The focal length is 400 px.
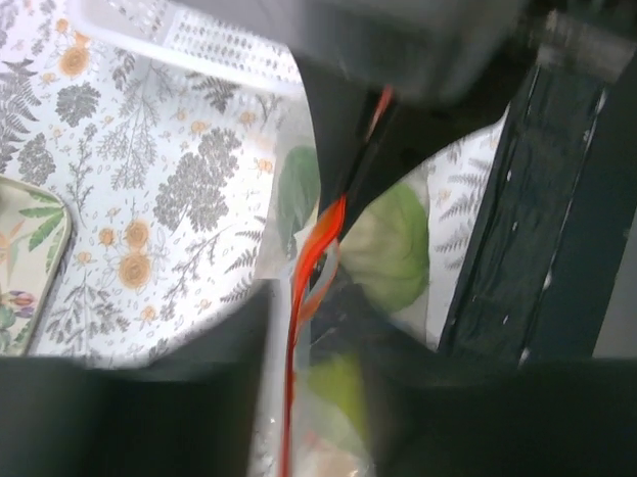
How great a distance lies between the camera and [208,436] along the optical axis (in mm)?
66

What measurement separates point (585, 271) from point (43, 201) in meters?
0.596

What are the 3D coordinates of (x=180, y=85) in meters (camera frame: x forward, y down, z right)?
(0.474, -0.182, -0.164)

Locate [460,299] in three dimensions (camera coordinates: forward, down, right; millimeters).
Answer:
(390, 60, 138)

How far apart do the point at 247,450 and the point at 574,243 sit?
382mm

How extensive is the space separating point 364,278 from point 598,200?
28.7 centimetres

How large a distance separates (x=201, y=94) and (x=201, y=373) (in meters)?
0.460

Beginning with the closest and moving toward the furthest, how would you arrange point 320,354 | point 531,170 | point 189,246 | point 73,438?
point 73,438 < point 320,354 < point 531,170 < point 189,246

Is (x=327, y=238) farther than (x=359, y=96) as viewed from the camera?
Yes

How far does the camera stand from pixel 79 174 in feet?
1.569

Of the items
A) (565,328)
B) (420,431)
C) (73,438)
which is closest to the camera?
(73,438)

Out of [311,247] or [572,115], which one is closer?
[311,247]

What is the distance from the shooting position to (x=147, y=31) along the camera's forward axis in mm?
491

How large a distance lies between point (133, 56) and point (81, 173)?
0.158m

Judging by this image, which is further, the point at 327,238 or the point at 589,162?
the point at 589,162

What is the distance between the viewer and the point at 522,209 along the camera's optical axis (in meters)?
0.392

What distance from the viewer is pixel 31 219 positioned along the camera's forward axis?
0.474 meters

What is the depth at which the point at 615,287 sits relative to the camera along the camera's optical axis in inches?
14.50

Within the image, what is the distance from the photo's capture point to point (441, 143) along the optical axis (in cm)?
11.3

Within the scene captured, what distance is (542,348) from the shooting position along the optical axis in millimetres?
370

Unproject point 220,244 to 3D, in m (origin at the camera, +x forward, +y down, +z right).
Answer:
(0.436, 0.007, -0.107)

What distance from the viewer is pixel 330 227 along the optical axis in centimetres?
15.7

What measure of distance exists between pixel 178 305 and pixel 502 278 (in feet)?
1.098
